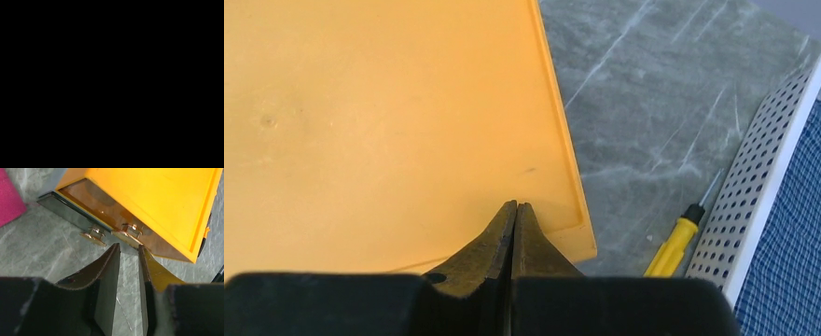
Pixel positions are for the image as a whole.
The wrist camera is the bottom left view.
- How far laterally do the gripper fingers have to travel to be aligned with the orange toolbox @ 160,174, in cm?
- 2.8 cm to the right.
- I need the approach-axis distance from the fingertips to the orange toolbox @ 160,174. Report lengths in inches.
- Roughly 2.8 in ahead of the tips.
